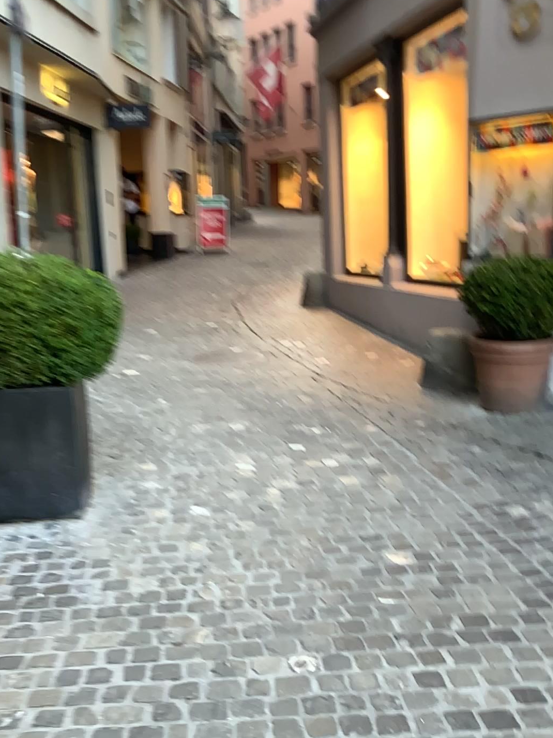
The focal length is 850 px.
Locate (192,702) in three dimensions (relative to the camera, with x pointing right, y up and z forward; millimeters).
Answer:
(-231, -917, 2307)

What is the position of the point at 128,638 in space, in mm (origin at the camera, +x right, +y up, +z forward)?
(-470, -853, 2671)

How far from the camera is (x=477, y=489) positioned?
396cm

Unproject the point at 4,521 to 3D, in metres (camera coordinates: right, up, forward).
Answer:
(-1.17, -0.66, 3.66)

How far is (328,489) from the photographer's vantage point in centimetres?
399

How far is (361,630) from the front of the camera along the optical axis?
8.95 ft

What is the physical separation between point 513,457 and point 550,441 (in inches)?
14.1

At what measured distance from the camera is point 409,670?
247cm

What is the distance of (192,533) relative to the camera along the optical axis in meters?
3.54

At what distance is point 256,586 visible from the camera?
3.07m

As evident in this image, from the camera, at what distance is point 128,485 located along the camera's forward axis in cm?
405

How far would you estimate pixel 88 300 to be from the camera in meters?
3.80

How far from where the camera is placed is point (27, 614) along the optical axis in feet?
9.28
